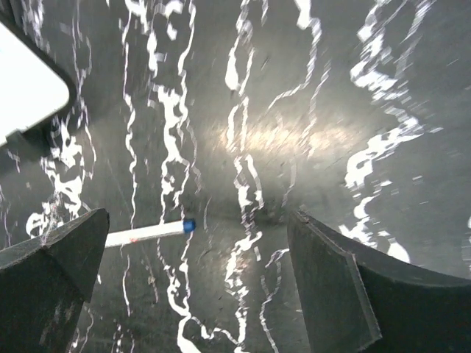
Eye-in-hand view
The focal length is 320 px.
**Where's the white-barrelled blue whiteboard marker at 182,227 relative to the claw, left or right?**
left

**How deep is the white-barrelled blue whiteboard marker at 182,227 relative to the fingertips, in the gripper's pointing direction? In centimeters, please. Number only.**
5.9

